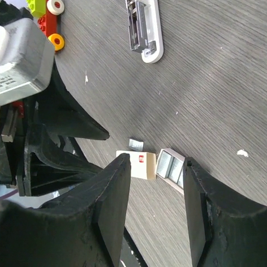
Is the stapler at x=145, y=26 right of the gripper or left of it? Left
teleop check: sideways distance from claw to the box at x=137, y=164, in millimeters? Left 24 mm
if the hand moves 100 mm straight ahead, does it still fall short of the stapler at x=145, y=26
True or false? True
